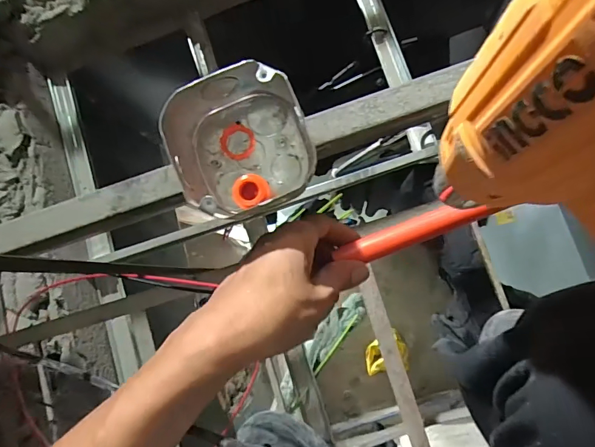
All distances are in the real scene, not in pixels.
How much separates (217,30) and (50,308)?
78.1 cm

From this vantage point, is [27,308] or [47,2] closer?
[27,308]

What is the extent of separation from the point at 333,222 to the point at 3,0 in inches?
46.95

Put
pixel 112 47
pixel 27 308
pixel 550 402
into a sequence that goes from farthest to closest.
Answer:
pixel 112 47, pixel 27 308, pixel 550 402

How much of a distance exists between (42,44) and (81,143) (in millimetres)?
271

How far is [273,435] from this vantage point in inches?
22.04

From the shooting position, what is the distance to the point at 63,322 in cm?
61.6

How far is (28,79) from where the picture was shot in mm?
1100

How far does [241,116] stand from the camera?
1.021 ft

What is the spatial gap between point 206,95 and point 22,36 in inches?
43.68

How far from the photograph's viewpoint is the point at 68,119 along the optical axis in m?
1.159

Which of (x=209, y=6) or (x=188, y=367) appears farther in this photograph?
(x=209, y=6)

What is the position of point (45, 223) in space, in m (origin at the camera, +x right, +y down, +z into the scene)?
(-0.194, 0.000, 0.312)

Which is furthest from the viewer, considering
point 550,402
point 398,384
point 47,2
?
point 47,2

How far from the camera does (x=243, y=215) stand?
258 mm

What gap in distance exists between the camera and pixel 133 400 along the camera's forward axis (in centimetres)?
21.1

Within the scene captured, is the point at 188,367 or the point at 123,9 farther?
the point at 123,9

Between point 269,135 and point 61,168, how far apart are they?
0.990 metres

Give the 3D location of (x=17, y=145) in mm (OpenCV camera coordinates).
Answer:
(-685, -191, 995)

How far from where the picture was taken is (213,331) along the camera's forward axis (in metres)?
0.229

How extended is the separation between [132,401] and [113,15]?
3.808 ft

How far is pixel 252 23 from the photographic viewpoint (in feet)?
3.464

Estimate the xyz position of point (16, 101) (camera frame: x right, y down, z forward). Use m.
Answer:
(-0.744, -0.322, 1.073)
